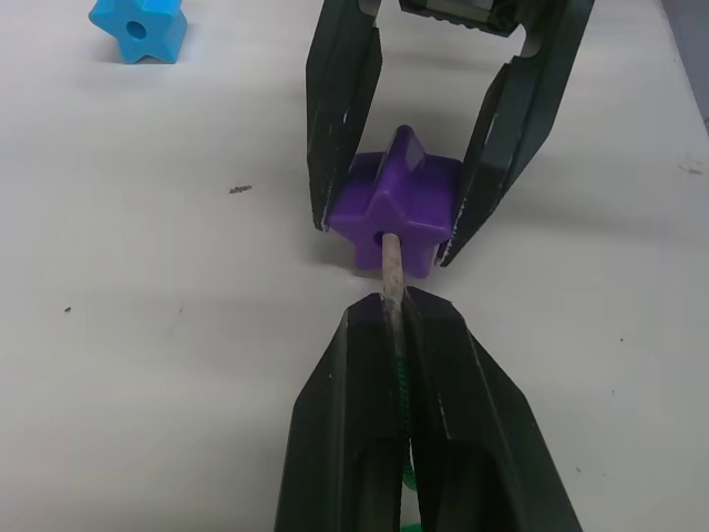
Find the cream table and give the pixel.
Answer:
[145,331]

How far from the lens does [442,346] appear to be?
0.071m

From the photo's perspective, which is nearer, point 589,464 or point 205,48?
point 589,464

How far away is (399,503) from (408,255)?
0.069m

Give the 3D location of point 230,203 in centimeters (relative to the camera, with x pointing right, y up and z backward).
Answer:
(-4.2, 2.1, -14.9)

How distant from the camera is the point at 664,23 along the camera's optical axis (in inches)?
8.17

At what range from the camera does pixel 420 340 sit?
0.074 m

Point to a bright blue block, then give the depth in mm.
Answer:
(135,27), 187 mm

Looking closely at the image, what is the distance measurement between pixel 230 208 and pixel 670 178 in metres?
0.158

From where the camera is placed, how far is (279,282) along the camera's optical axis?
5.27 inches

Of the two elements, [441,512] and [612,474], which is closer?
[441,512]

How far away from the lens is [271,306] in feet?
0.425

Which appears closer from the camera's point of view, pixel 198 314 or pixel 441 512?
pixel 441 512

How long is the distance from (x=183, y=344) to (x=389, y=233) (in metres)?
0.066

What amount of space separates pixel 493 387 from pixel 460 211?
0.055 meters

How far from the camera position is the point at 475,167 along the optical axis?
106mm

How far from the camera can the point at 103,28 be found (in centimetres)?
18.3

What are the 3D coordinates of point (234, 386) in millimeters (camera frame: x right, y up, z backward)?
(-32, -32, -116)

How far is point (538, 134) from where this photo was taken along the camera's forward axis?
0.104m

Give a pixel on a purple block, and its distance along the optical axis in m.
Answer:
[396,214], 0.111 m
